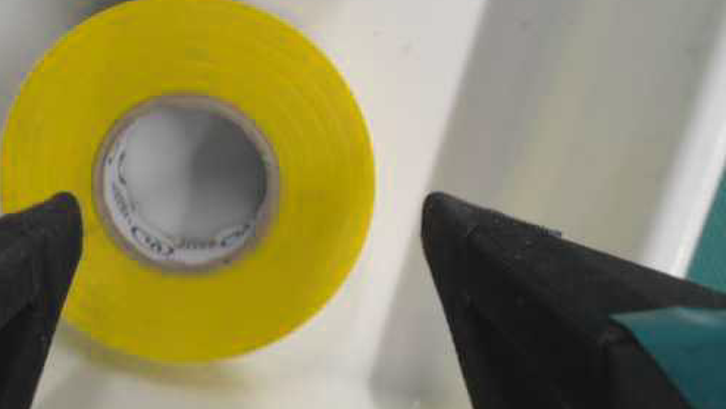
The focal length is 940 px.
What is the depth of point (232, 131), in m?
0.205
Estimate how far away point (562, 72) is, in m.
0.192
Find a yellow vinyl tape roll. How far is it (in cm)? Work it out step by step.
Position in the image: (205, 49)
Endpoints: (99, 15), (283, 335)
Size in the image = sqrt((283 - 99)^2 + (335 - 15)^2) = 369 px
Actual size: about 7.2 cm
Depth = focal length * actual size / size in the image = 940 * 7.2 / 369 = 18.3 cm
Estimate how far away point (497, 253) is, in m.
0.127
